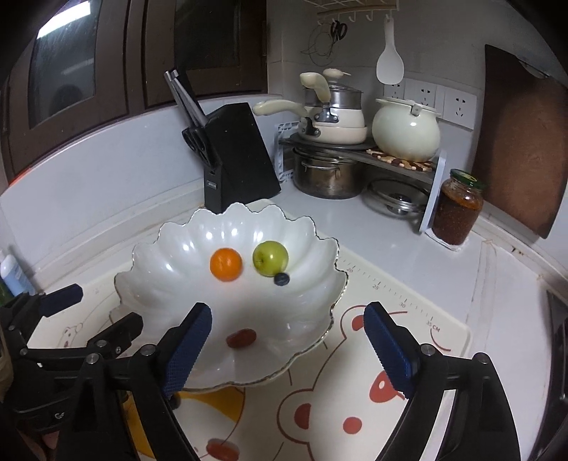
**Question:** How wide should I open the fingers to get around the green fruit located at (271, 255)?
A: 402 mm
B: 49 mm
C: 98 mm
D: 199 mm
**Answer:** B: 49 mm

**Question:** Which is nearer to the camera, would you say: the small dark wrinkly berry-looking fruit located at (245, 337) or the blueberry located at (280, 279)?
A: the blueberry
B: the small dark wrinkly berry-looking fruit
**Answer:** B: the small dark wrinkly berry-looking fruit

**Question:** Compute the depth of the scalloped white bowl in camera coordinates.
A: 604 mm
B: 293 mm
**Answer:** B: 293 mm

